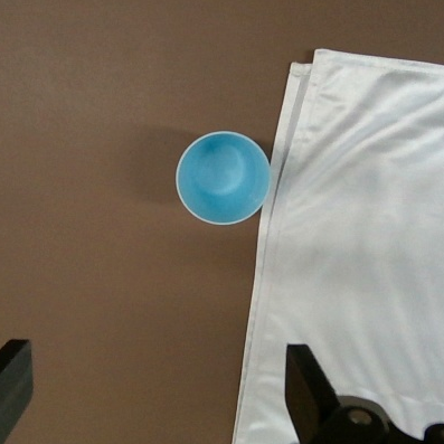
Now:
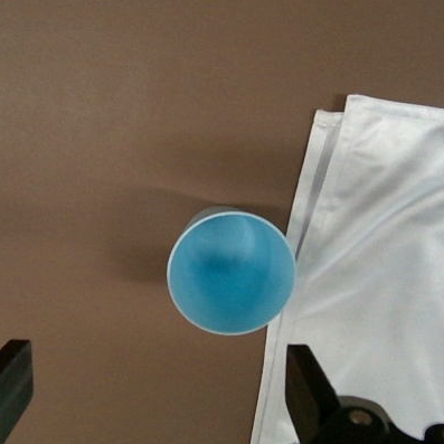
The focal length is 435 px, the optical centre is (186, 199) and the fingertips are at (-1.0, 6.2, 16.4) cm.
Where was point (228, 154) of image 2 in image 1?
[223, 99]
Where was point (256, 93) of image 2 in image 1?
[244, 51]
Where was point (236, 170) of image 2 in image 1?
[230, 112]
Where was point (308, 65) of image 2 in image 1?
[283, 27]
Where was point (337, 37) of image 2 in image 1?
[306, 5]
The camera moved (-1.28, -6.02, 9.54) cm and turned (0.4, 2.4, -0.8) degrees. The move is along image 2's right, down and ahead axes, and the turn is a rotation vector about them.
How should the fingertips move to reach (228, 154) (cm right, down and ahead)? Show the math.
Same point in image 1: (223, 99)
Lens distortion: small
With the camera's turn undone = (223, 99) rotated by (-0.4, -2.4, 0.8) degrees = (206, 103)
Disparity in y = 103 - 154 = -51 px
Pixels from centre = 103 - 199 = -96 px
Depth = (focal length × move down - pixels from centre × move ahead) / disparity = (435 × (-6.02) - (-96) × 9.54) / (-51) = (-2618.7 - (-915.84)) / (-51) = -1702.86 / (-51) = 33.4 cm
Right of the camera = (x - centre x) × depth / focal length = (228 - 186) × 33.4 / 435 = 3.2 cm
Down from the camera = (y - centre y) × depth / focal length = (154 - 199) × 33.4 / 435 = -3.5 cm
Offset = (right, down, depth) - fingertips = (3.2, -3.5, 33.4) - (-1.0, 6.2, 16.4) = (4.2, -9.7, 17.0) cm
Between the fingers? no
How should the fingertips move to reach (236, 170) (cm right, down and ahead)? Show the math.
Same point in image 1: (230, 112)
Lens distortion: small
With the camera's turn undone = (230, 112) rotated by (-0.4, -2.4, 0.8) degrees = (213, 116)
Disparity in y = 116 - 170 = -54 px
Pixels from centre = 116 - 199 = -83 px
Depth = (focal length × move down - pixels from centre × move ahead) / disparity = (435 × (-6.02) - (-83) × 9.54) / (-54) = (-2618.7 - (-791.82)) / (-54) = -1826.88 / (-54) = 33.8 cm
Right of the camera = (x - centre x) × depth / focal length = (236 - 186) × 33.8 / 435 = 3.9 cm
Down from the camera = (y - centre y) × depth / focal length = (170 - 199) × 33.8 / 435 = -2.3 cm
Offset = (right, down, depth) - fingertips = (3.9, -2.3, 33.8) - (-1.0, 6.2, 16.4) = (4.9, -8.5, 17.4) cm
Between the fingers? no
